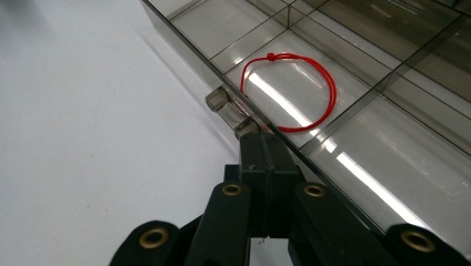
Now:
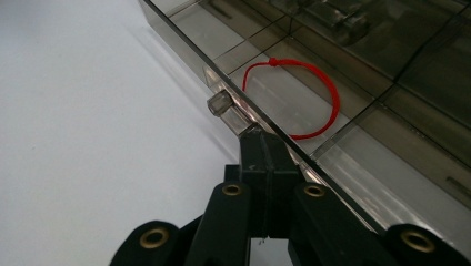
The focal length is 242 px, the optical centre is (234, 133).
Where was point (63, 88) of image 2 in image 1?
[133, 43]
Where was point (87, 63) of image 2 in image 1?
[151, 23]
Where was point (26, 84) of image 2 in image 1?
[101, 41]
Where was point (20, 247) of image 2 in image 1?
[111, 163]
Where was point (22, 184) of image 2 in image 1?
[107, 118]
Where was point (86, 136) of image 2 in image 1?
[156, 81]
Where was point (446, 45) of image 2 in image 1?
on the gripper
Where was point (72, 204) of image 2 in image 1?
[150, 132]
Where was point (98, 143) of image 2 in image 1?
[167, 86]
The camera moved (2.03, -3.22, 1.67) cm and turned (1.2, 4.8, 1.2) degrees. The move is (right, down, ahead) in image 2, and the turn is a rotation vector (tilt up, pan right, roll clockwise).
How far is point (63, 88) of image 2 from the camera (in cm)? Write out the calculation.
In image 1: (133, 43)
Lens distortion: small
Without the rotation = (133, 43) rotated by (-1.2, -4.8, -1.2) degrees = (107, 48)
Parallax in x = 107 − 63 = 44 px
Pixels from centre = 107 − 234 = -127 px
Depth = (focal length × move right − pixels from centre × move ahead) ÷ parallax = (242 × 2.03 − (-127) × 1.67) ÷ 44 = (491.26 − (-212.09)) ÷ 44 = 703.35 ÷ 44 = 16.0 cm
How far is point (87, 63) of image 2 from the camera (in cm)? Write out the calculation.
In image 1: (151, 23)
Lens distortion: small
Without the rotation = (151, 23) rotated by (-1.2, -4.8, -1.2) degrees = (126, 28)
Parallax in x = 126 − 87 = 39 px
Pixels from centre = 126 − 234 = -108 px
Depth = (focal length × move right − pixels from centre × move ahead) ÷ parallax = (242 × 2.03 − (-108) × 1.67) ÷ 39 = (491.26 − (-180.36)) ÷ 39 = 671.62 ÷ 39 = 17.2 cm
